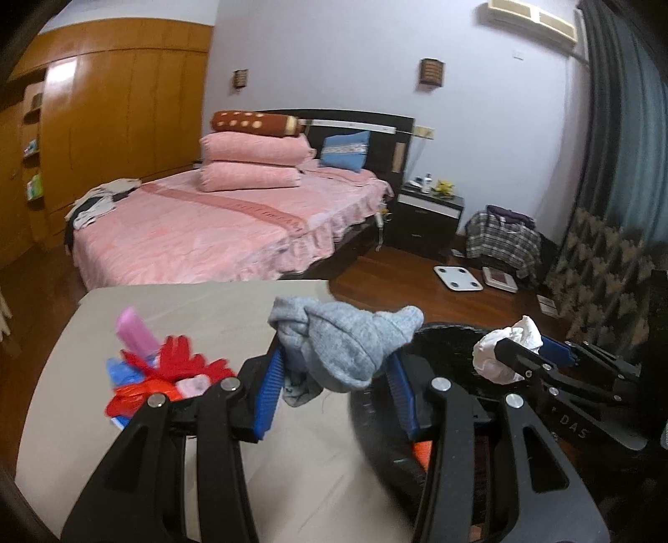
what is distance of the table located at (209, 305) to the camera
That's 0.44 meters.
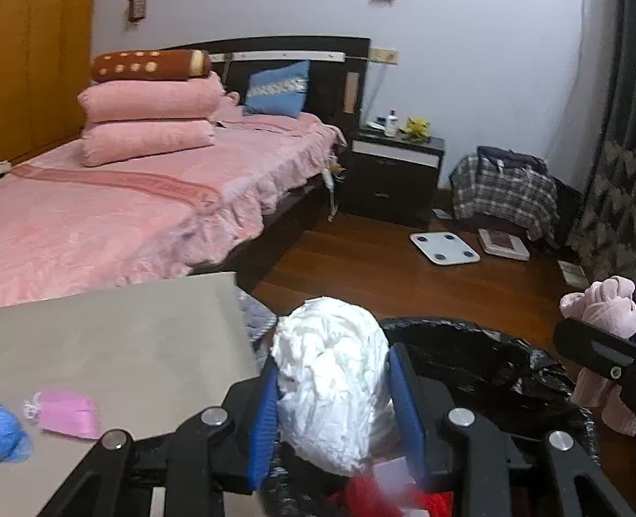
what is distance of the pink cloth located at (607, 313) to the camera
That's 0.10 meters.
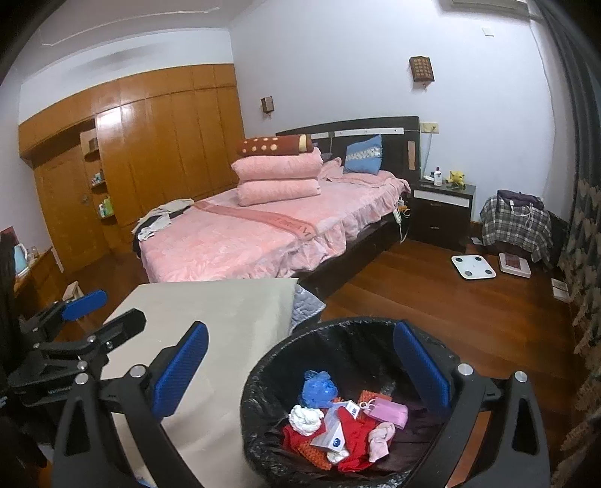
what is distance of the black-lined trash bin located at (349, 338) to the camera
That's 0.42 meters.
